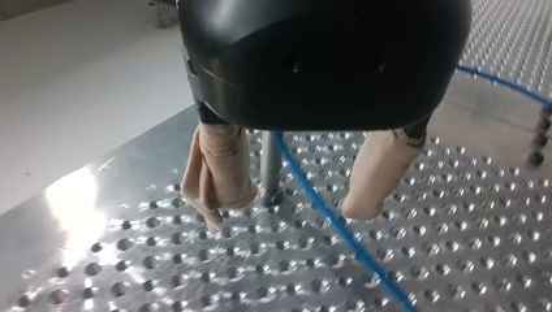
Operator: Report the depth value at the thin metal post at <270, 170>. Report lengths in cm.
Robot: 23.7 cm.
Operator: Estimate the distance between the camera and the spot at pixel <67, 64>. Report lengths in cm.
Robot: 175.0 cm.
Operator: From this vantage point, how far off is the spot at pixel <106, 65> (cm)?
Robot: 176.7 cm.
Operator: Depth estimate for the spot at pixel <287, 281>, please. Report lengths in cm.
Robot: 20.7 cm.
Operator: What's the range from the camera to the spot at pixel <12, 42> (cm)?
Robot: 188.1 cm.
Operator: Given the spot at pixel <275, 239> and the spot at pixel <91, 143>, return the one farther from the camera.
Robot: The spot at pixel <91, 143>.
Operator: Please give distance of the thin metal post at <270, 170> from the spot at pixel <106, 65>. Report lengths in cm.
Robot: 177.3 cm.
